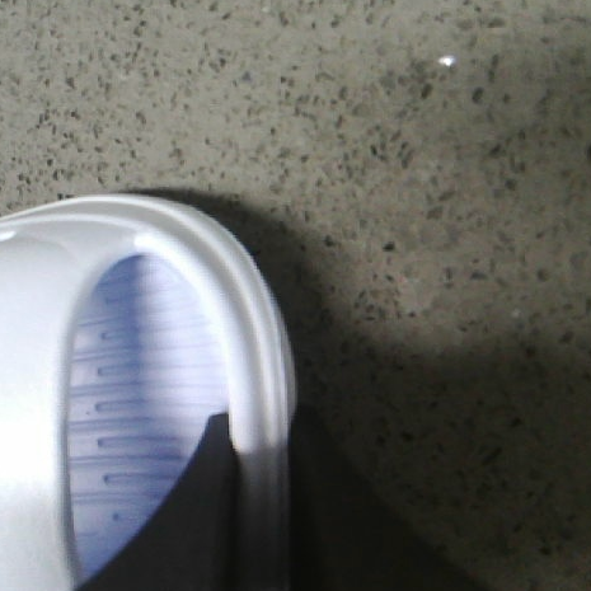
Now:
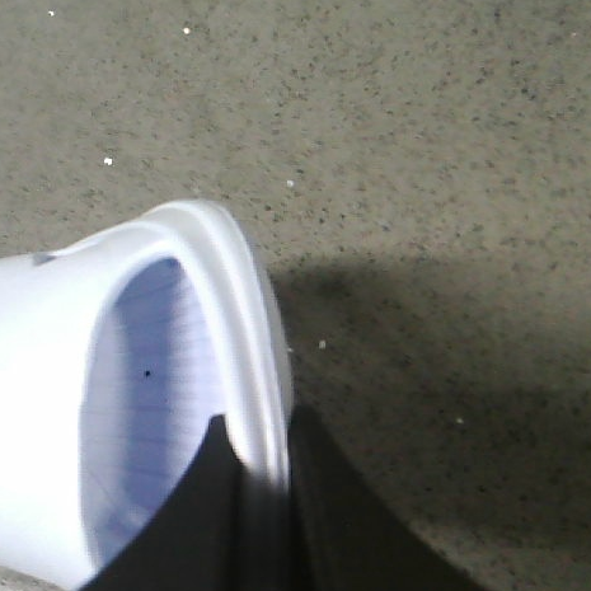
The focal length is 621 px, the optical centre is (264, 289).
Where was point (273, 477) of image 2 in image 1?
moved
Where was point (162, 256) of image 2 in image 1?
moved
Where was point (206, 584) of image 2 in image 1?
on the gripper
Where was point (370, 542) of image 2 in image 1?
on the gripper
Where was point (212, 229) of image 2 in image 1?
moved
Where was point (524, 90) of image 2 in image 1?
out of view
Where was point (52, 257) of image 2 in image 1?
moved
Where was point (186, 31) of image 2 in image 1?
out of view
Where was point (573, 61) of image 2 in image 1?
out of view
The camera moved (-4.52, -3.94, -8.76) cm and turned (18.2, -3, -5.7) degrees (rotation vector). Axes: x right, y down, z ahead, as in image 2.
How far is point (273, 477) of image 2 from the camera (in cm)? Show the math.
In image 1: it moved, so can't triangulate
Estimated depth: about 9.4 cm
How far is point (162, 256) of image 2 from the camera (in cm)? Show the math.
In image 1: it moved, so can't triangulate
Estimated depth: about 12.9 cm
